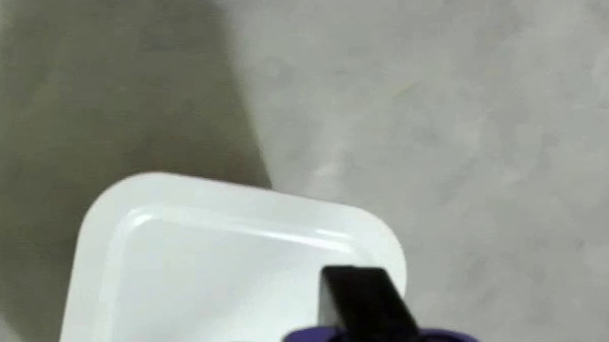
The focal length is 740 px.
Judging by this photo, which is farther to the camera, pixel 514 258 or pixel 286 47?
pixel 514 258

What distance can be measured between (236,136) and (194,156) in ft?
0.080

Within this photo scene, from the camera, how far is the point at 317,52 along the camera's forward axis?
0.398 metres

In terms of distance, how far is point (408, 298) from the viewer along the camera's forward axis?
416 mm

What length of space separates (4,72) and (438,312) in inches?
10.50

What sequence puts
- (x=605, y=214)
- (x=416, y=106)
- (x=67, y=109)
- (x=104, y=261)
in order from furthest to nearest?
(x=605, y=214), (x=416, y=106), (x=67, y=109), (x=104, y=261)

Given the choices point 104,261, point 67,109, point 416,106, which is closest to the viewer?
point 104,261

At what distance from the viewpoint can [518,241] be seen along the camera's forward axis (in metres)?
0.429

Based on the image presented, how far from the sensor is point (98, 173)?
14.85 inches

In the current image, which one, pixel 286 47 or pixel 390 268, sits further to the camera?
pixel 286 47

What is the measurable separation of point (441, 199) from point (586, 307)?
4.33 inches

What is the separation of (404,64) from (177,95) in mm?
122

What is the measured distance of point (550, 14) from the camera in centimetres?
42.4

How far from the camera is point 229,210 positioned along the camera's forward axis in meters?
0.223

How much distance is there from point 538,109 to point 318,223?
0.782 feet

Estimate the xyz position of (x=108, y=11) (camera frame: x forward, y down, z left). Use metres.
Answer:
(0.375, -0.081, 0.100)

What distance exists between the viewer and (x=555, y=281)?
17.12 inches

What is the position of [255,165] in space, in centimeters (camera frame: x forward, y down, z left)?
(39.5, -0.3, 2.7)

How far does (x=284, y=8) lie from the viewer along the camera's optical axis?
1.291 feet

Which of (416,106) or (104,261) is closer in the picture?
(104,261)

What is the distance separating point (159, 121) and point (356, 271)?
0.241m

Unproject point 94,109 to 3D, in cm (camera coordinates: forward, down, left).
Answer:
(37.6, -3.2, 10.9)

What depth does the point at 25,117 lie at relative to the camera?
368mm
